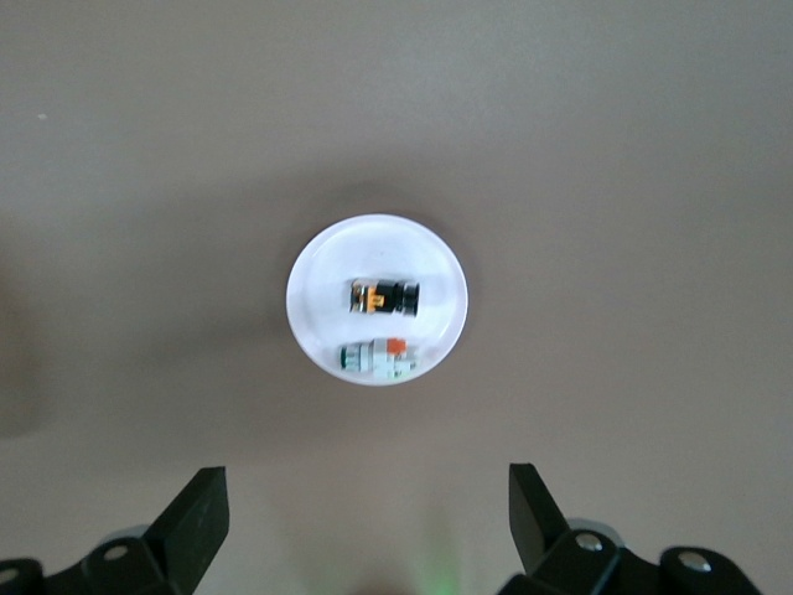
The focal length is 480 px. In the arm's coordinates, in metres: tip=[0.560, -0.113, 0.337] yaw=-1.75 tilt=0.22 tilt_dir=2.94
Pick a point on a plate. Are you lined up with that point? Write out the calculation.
Plate: pixel (367, 247)
Going straight down, the gripper lands at: (386, 245)
Error right in the image ~ -0.019 m
Error up in the image ~ -0.001 m
Image right, in the arm's axes = (cos(yaw), sin(yaw)) = (cos(-1.75), sin(-1.75)) = (-0.178, -0.984)
Image up, in the arm's axes = (-sin(yaw), cos(yaw)) = (0.984, -0.178)
Move = error right * image right + error up * image up = -0.019 * (-0.178, -0.984) + (-0.001) * (0.984, -0.178) = (0.002, 0.019) m
Goal = tip + move = (0.560, -0.113) + (0.002, 0.019) = (0.562, -0.094) m
Distance to move = sqrt(0.002**2 + 0.019**2) = 0.019 m
Lined up (within 0.02 m)? 0.019 < 0.02, so yes
